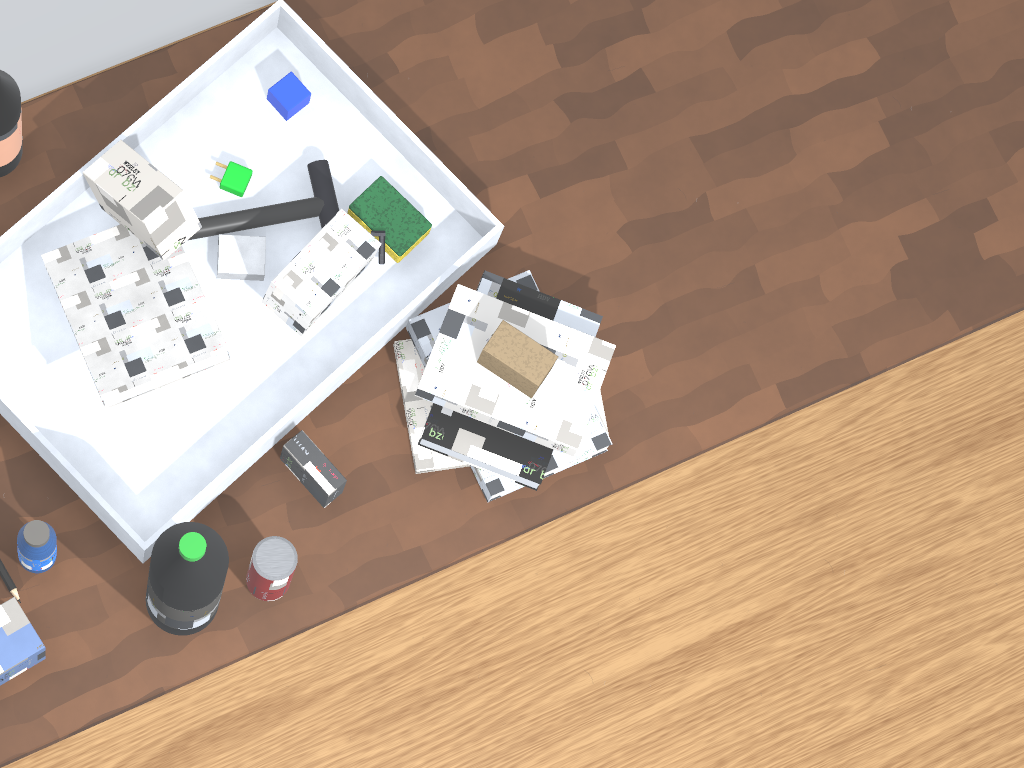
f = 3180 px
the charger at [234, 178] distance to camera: 3.9 metres
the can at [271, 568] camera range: 3.7 metres
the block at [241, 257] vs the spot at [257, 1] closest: the block at [241, 257]
